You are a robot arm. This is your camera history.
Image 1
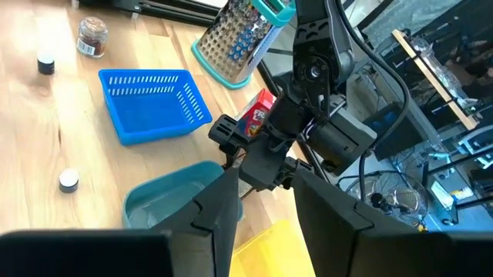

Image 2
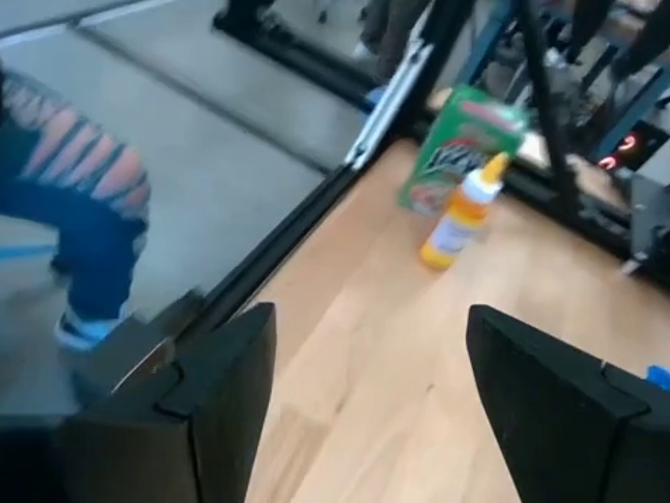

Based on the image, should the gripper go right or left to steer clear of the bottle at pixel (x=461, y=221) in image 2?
left

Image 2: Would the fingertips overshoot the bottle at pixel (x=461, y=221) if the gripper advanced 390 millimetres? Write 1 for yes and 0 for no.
1

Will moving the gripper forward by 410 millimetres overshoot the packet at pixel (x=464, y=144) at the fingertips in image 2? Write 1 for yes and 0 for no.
1

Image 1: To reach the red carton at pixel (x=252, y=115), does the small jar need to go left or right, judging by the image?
right

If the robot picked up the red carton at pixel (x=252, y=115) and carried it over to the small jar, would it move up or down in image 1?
up

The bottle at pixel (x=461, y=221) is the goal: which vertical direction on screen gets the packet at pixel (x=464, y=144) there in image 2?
down

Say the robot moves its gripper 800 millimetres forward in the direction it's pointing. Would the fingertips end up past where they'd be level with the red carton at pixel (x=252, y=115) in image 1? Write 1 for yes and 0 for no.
1

